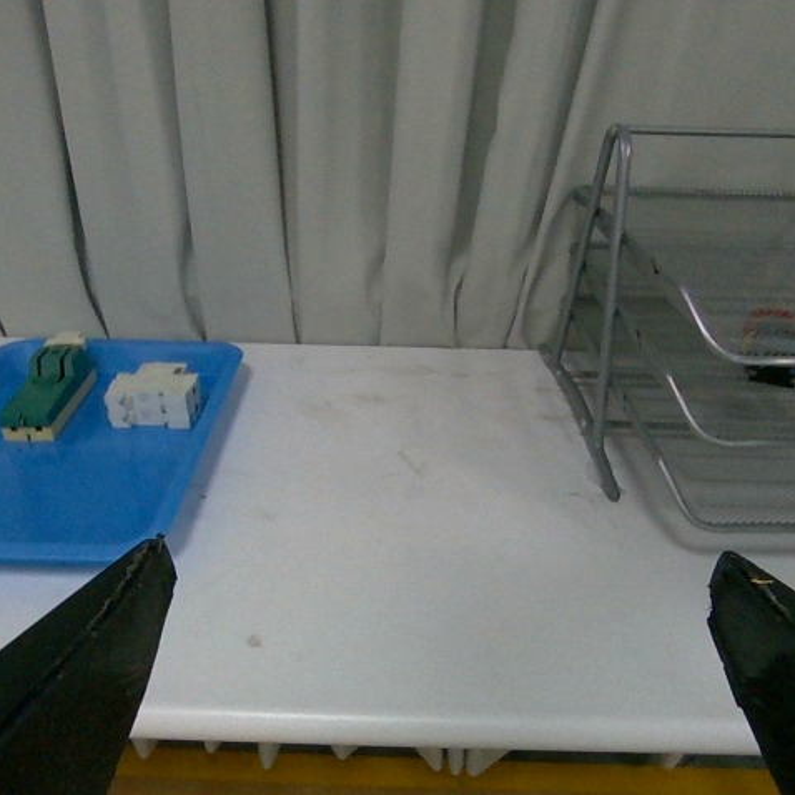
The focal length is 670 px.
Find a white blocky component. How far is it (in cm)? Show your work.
Pixel: (157, 399)
Edges: (105, 394), (200, 396)
Apparent size = √((200 − 105)² + (396 − 394)²) = 95 px
Real size ≈ 8.3 cm
Depth = focal length × real size ÷ apparent size = 670 × 8.3 ÷ 95 = 58.5 cm
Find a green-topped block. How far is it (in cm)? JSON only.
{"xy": [45, 388], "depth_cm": 61.0}
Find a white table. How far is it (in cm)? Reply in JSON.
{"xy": [404, 548], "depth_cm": 48.0}
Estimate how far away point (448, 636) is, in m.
0.413
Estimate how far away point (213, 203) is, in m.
0.653
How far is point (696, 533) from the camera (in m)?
0.499
